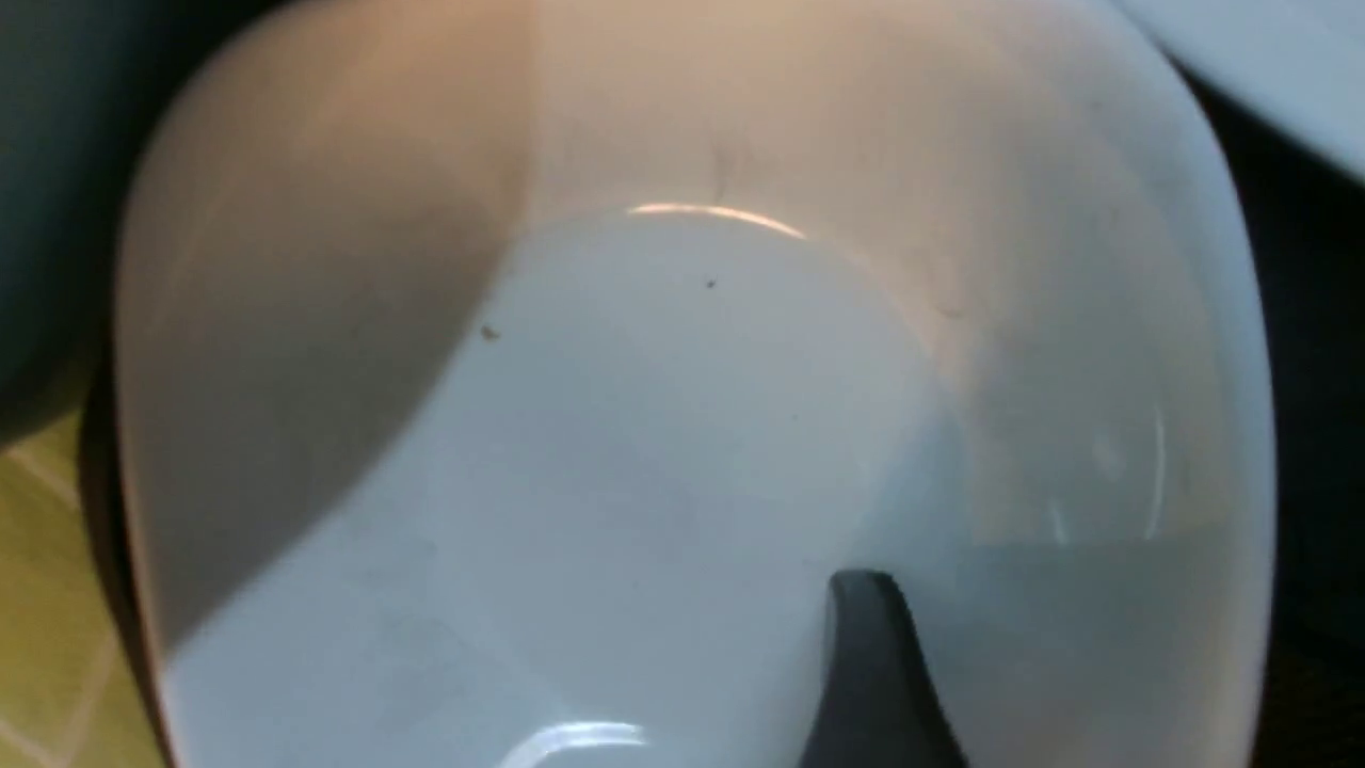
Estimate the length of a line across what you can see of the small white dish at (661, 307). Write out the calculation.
Real size ≈ 13.5 cm
Edges: (118, 384), (1268, 384)
Size in pixels = 1268 - 118 = 1150 px
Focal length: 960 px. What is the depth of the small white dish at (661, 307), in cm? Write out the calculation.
Depth = focal length * real size / size in pixels = 960 * 13.5 / 1150 = 11.3 cm
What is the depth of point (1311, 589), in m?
0.12
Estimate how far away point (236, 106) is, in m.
0.11
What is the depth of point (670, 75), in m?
0.11
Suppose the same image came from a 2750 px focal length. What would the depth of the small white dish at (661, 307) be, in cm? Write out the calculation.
Depth = focal length * real size / size in pixels = 2750 * 13.5 / 1150 = 32.3 cm
